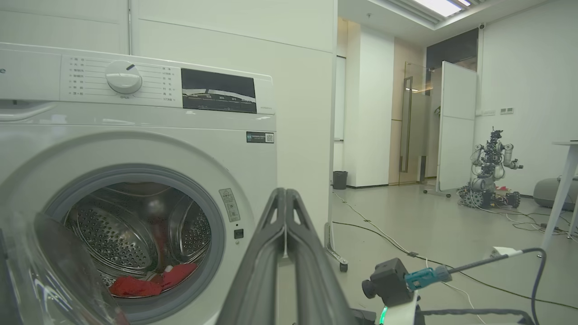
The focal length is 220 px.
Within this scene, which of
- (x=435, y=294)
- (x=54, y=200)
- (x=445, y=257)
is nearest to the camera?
(x=54, y=200)

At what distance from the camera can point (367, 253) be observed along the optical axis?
4.695 ft

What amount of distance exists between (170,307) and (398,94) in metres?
4.233

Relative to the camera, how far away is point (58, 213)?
340 mm

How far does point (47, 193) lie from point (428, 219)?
100.15 inches

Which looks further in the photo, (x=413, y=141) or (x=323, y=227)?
(x=413, y=141)

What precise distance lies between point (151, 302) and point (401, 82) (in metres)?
4.335

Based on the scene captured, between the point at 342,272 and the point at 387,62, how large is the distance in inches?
141.50

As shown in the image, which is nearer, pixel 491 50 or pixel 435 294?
pixel 435 294

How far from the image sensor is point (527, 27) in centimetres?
271.4

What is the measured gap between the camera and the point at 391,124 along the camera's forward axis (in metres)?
3.817

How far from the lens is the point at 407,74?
383.2 centimetres

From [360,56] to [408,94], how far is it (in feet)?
3.788

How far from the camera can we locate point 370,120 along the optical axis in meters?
3.677

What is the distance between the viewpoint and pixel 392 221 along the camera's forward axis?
2.044 m

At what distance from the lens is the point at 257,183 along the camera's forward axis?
0.478 m

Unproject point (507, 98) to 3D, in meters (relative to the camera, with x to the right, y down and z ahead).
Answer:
(3.069, -0.844, 2.981)

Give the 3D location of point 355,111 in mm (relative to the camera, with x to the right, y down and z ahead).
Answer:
(1098, -764, 3635)

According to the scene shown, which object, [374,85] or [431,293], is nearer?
[431,293]

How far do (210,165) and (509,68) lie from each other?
427.0 cm

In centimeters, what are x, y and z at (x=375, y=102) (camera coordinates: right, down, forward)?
(144.8, -92.4, 367.0)

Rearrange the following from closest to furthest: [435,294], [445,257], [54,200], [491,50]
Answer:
[54,200] < [435,294] < [445,257] < [491,50]

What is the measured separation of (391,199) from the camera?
2.934m
